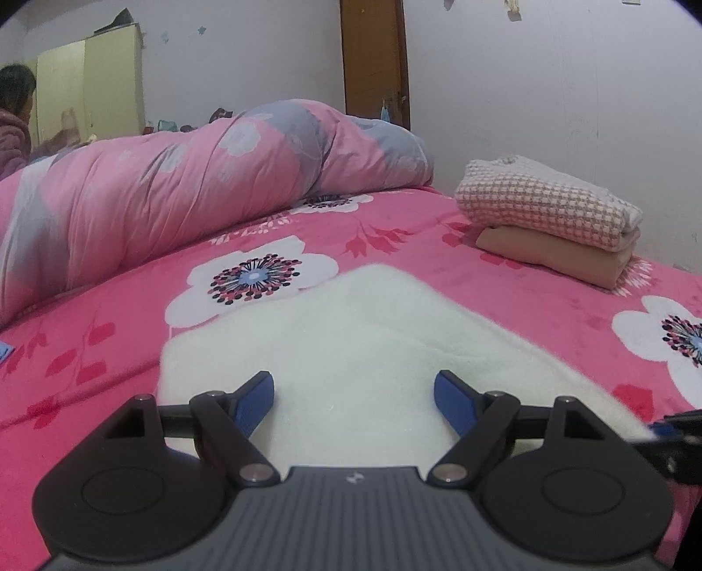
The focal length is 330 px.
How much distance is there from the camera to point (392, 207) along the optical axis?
71.2 cm

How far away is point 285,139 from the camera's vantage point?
0.634 metres

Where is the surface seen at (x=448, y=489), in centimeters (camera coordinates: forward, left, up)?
(5.8, -1.9, -3.8)

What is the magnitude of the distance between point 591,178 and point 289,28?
93.45 inches

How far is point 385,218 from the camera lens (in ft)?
2.093

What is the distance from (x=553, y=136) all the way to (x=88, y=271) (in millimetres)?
1639

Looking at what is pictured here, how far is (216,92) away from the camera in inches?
73.69

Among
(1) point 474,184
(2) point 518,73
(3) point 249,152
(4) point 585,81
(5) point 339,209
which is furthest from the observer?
(2) point 518,73

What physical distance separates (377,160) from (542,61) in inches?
40.64

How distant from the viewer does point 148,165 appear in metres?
0.474

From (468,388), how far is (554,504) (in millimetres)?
70

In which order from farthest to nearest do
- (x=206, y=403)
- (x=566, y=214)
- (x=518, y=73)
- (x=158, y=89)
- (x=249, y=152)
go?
(x=158, y=89), (x=518, y=73), (x=249, y=152), (x=566, y=214), (x=206, y=403)

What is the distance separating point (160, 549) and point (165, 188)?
23.63 inches

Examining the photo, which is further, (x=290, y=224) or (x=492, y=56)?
(x=492, y=56)

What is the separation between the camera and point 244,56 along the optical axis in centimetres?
184.0

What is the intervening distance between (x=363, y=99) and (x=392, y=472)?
2626 mm

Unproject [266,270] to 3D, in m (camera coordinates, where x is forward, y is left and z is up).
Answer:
(0.452, 0.122, 0.047)

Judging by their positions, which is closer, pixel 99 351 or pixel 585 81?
pixel 99 351

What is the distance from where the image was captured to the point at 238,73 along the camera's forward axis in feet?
6.176

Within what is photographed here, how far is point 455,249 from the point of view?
49.5 cm

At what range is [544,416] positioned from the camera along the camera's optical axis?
85mm

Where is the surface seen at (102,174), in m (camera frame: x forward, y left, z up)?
(0.422, 0.445, 0.229)

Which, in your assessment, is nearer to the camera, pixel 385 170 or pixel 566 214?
pixel 566 214
